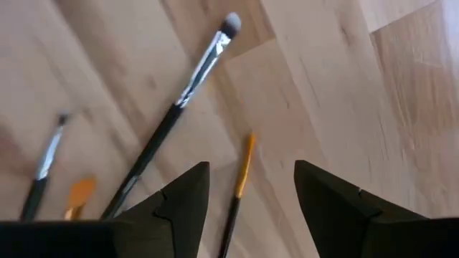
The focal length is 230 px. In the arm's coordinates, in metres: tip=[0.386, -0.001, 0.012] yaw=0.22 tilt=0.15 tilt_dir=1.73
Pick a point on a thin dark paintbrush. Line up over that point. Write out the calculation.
Thin dark paintbrush: at (244, 171)
Where the gripper would land: (252, 153)
Gap right in the image ≈ -0.004 m
Gap up in the image ≈ -0.010 m
Image right, in the arm's axes = (cos(yaw), sin(yaw)) = (cos(0.22), sin(0.22)) = (0.976, 0.218)
Image up, in the arm's axes = (-sin(yaw), cos(yaw)) = (-0.218, 0.976)
Move = gap right × image right + gap up × image up = -0.004 × (0.976, 0.218) + (-0.010) × (-0.218, 0.976) = (-0.002, -0.011) m
Goal = tip + move = (0.386, -0.001) + (-0.002, -0.011) = (0.384, -0.012) m
Distance to move = √((-0.002)² + (-0.011)²) = 0.011 m
Already lined up (within 0.02 m)? 0.011 < 0.02, so yes
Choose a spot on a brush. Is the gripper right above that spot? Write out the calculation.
Brush: at (230, 28)
Where the gripper would land: (252, 153)
Gap right in the image ≈ -0.013 m
Gap up in the image ≈ 0.065 m
Image right, in the arm's axes = (cos(yaw), sin(yaw)) = (cos(0.22), sin(0.22)) = (0.976, 0.218)
Image up, in the arm's axes = (-sin(yaw), cos(yaw)) = (-0.218, 0.976)
Move = gap right × image right + gap up × image up = -0.013 × (0.976, 0.218) + 0.065 × (-0.218, 0.976) = (-0.027, 0.061) m
Goal = tip + move = (0.386, -0.001) + (-0.027, 0.061) = (0.359, 0.060) m
Distance to move = √((-0.027)² + 0.061²) = 0.067 m
Lined up (within 0.02 m)? 0.067 ≥ 0.02, so no
